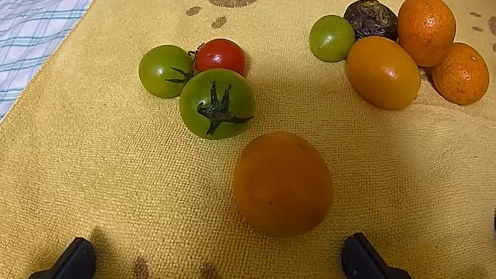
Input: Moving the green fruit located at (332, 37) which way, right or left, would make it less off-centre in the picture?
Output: left
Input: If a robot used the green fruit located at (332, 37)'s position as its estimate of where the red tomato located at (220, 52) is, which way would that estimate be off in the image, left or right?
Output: right
